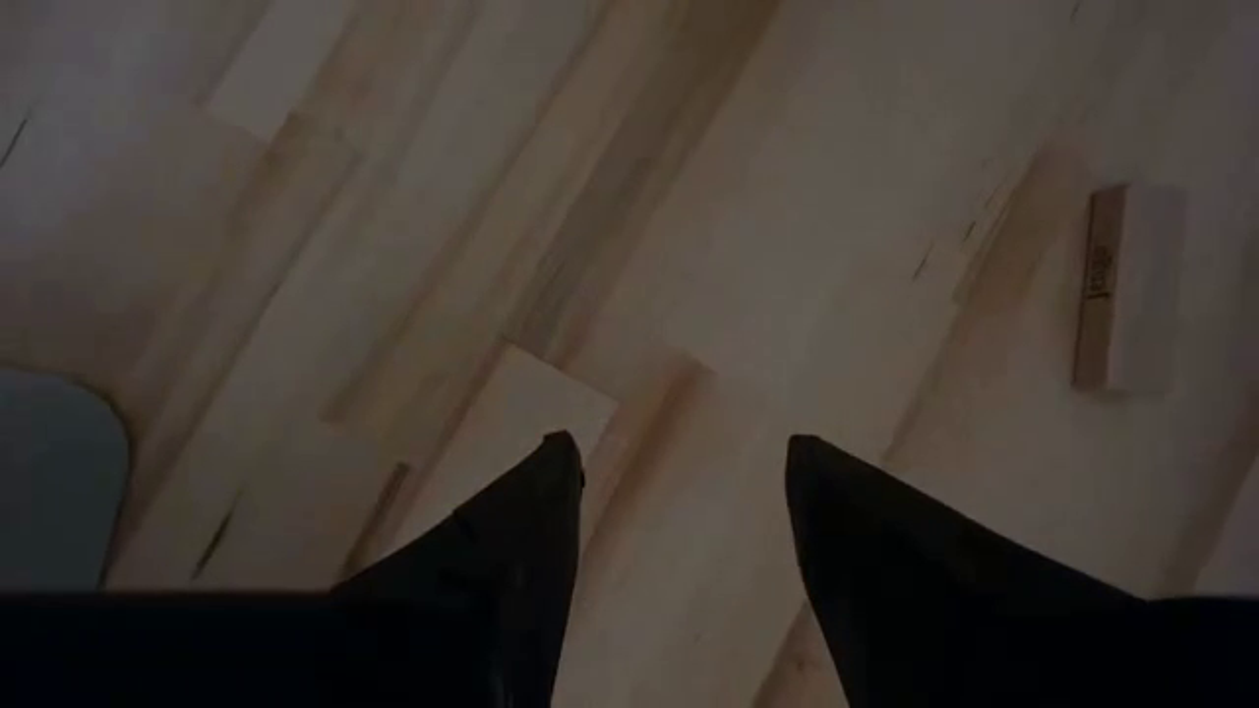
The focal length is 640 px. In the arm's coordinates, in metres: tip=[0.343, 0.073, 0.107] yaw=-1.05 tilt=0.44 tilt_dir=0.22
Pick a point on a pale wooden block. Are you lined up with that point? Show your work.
Pale wooden block: at (1126, 351)
Where the gripper would land: (621, 439)
Offset right in the picture: about 0.181 m
Offset up in the picture: about 0.030 m
Picture right, in the arm's axes = (cos(yaw), sin(yaw)) = (cos(-1.05), sin(-1.05)) = (0.498, -0.867)
Picture up, in the arm's axes = (-sin(yaw), cos(yaw)) = (0.867, 0.498)
Move = offset right * picture right + offset up * picture up = 0.181 * (0.498, -0.867) + 0.030 * (0.867, 0.498) = (0.116, -0.142) m
New position = tip + move = (0.343, 0.073) + (0.116, -0.142) = (0.459, -0.069) m
Distance to move = sqrt(0.116^2 + (-0.142)^2) = 0.183 m
Lined up (within 0.02 m)? 0.183 >= 0.02, so no
